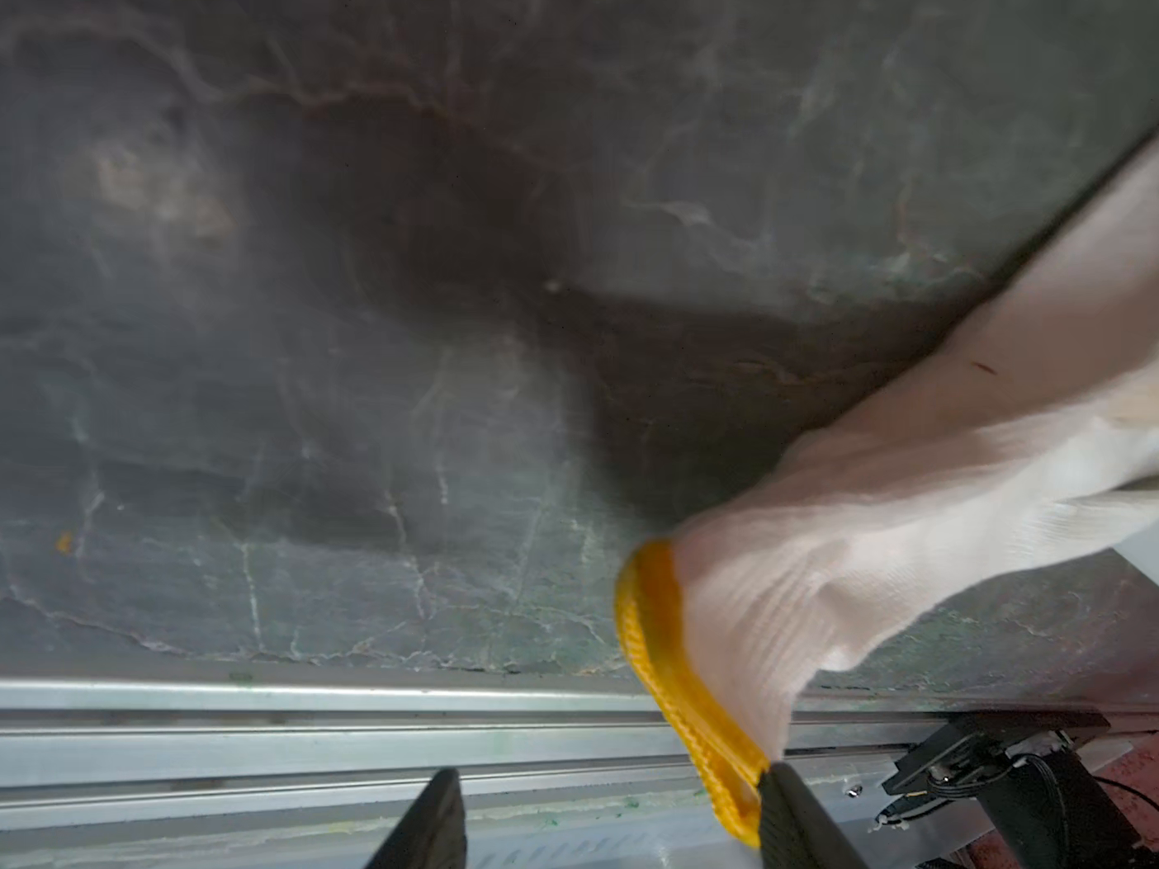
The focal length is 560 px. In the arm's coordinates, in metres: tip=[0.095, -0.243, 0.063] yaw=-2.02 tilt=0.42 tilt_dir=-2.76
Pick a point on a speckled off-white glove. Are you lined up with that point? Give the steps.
Speckled off-white glove: at (1106, 381)
Spot straight below the gripper: (548, 570)
Gap right in the image ~ 0.100 m
Gap up in the image ~ 0.045 m
Image right, in the arm's axes = (cos(yaw), sin(yaw)) = (cos(-2.02), sin(-2.02)) = (-0.434, -0.901)
Image up, in the arm's axes = (-sin(yaw), cos(yaw)) = (0.901, -0.434)
Move = gap right * image right + gap up * image up = 0.100 * (-0.434, -0.901) + 0.045 * (0.901, -0.434) = (-0.003, -0.110) m
Goal = tip + move = (0.095, -0.243) + (-0.003, -0.110) = (0.092, -0.353) m
Distance to move = sqrt((-0.003)**2 + (-0.110)**2) = 0.110 m
Lined up (within 0.02 m)? 0.110 >= 0.02, so no
